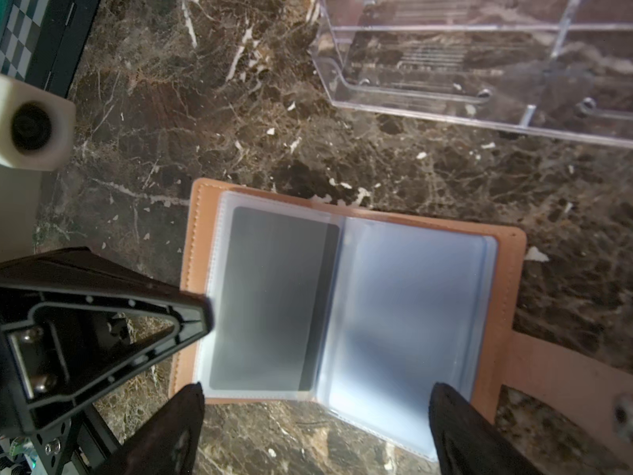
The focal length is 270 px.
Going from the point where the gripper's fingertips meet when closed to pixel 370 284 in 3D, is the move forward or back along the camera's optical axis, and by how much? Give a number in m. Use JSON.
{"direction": "forward", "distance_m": 0.040}

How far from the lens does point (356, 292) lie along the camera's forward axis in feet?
0.45

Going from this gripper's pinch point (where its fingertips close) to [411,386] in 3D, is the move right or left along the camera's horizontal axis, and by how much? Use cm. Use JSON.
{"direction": "right", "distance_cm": 4.4}

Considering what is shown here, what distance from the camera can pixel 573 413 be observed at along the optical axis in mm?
103

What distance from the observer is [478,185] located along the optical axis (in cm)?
12.7

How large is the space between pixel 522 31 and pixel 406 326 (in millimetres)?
138

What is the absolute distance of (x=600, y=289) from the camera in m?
0.10

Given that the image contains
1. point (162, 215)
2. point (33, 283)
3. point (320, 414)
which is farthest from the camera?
point (162, 215)

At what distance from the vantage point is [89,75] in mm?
306

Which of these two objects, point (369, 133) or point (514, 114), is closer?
point (514, 114)

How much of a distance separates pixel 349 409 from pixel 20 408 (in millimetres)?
139

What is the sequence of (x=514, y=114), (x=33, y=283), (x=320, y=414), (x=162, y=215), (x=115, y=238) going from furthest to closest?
(x=115, y=238)
(x=162, y=215)
(x=320, y=414)
(x=514, y=114)
(x=33, y=283)

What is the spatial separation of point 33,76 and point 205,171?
10.87 inches

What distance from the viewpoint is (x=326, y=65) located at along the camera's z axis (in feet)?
0.55

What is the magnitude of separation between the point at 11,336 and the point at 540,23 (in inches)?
9.92

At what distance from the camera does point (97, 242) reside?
0.881 feet

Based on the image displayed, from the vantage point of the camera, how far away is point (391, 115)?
14.8 cm

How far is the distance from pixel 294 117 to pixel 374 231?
0.303ft

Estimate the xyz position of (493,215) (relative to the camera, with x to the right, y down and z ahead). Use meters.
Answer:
(0.081, -0.009, 0.123)

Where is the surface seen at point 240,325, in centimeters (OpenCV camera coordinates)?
(-3.6, 3.9, 12.5)

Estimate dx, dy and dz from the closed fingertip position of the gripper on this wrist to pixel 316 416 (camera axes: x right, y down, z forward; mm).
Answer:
(0, 42, 56)

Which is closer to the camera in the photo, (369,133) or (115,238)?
(369,133)

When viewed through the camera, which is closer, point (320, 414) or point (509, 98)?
point (509, 98)

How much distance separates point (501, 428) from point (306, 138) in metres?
0.17

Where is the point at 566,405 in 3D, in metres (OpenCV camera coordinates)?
(0.099, 0.062, 0.104)

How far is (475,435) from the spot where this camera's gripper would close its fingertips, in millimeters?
49

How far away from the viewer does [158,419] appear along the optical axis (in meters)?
0.07
